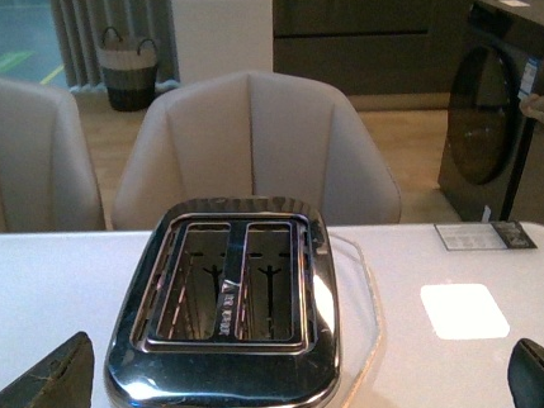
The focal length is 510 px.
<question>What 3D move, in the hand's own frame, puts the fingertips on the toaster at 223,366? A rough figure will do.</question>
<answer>Move the gripper 0.03m to the left, 0.15m down and 0.15m forward.</answer>
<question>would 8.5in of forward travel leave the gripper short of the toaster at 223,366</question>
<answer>nope</answer>
